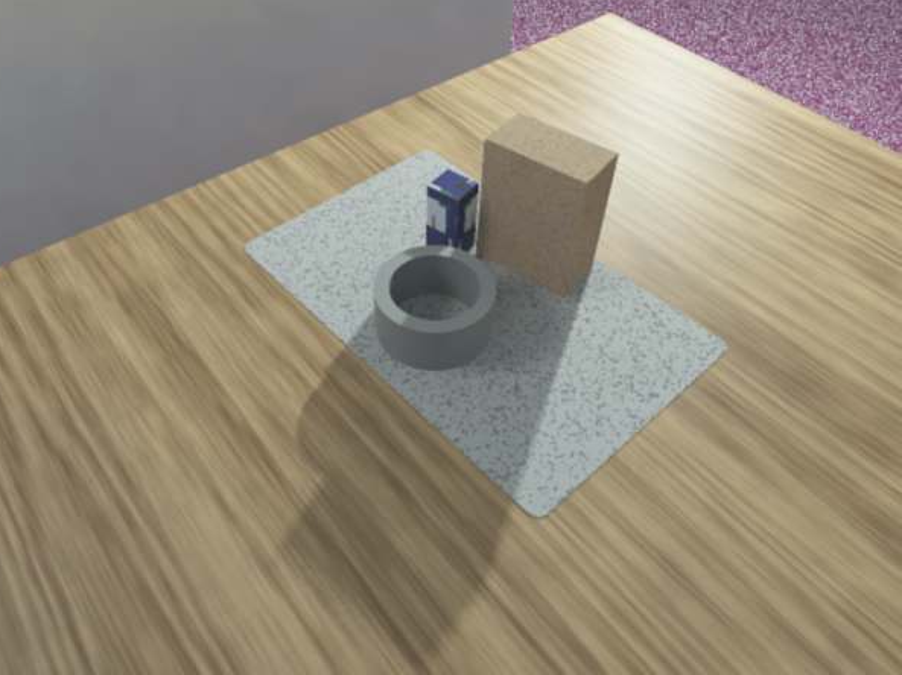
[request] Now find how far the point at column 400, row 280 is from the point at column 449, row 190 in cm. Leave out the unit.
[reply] 9.1
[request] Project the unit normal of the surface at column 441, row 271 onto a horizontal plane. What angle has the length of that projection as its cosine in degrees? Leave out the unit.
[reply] 0
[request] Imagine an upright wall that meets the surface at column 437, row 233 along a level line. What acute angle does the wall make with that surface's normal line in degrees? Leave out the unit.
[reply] 90
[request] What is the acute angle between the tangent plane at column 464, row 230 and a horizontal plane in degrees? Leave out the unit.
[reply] 90
